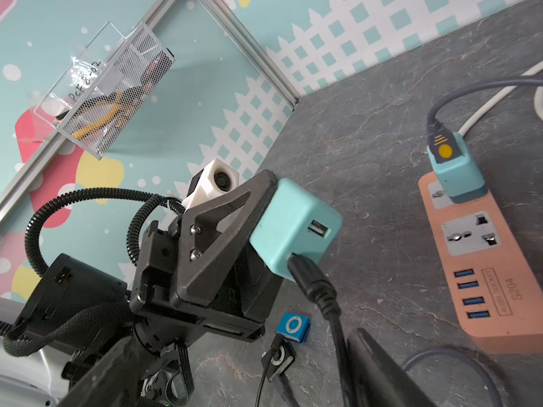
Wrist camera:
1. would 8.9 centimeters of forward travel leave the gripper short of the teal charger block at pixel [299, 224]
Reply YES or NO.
NO
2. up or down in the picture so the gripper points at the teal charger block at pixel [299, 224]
The gripper should go up.
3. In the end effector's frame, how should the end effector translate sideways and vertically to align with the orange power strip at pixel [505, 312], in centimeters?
Move the gripper 18.2 centimeters right and 5.1 centimeters down.
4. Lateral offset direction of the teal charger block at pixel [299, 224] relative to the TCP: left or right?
My answer: right.
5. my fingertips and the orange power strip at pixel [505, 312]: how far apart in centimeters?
20.1 centimeters away.
